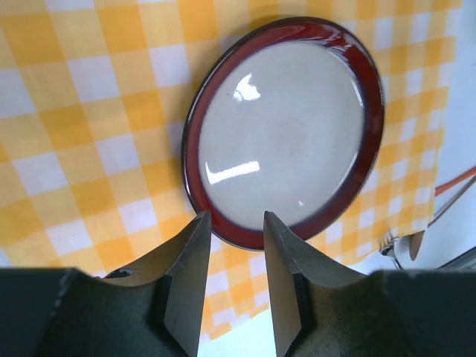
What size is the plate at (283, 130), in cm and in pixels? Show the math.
True size: about 19.6 cm
Edges: (228, 242), (337, 24)
Apparent size = sqrt((337 - 228)^2 + (242 - 24)^2) = 244 px
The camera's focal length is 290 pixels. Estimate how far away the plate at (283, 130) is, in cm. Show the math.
Distance = focal length * true size / apparent size = 290 * 19.6 / 244 = 23.3 cm
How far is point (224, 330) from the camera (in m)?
0.32
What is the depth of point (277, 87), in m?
0.23
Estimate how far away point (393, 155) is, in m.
0.34
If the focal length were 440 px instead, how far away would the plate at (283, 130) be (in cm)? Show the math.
Distance = focal length * true size / apparent size = 440 * 19.6 / 244 = 35.3 cm
